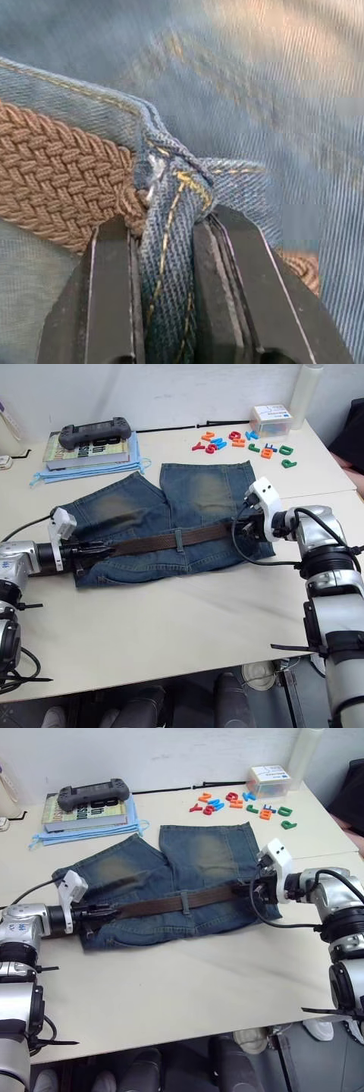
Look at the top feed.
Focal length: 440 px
Input: Estimate, in the real 3D scene, the distance from the point at <187, 219> to the point at <328, 46>.
[A] 8.9 inches
[B] 3.1 inches
[C] 5.3 inches
[D] 1.9 inches
Output: B
Input: Estimate, in the real 3D scene, the distance from the point at <149, 66> to the point at <130, 134>.
[A] 1.1 inches
[B] 0.3 inches
[C] 0.6 inches
Output: A
Input: Estimate, in the real 3D scene, the distance from the point at <14, 317> to the point at <42, 108>.
[A] 4.3 inches
[B] 3.0 inches
[C] 2.1 inches
[D] 1.5 inches
Output: C
Input: Which one's nearer, the point at <25, 170> or the point at <328, 46>?
[A] the point at <25, 170>
[B] the point at <328, 46>
Output: A
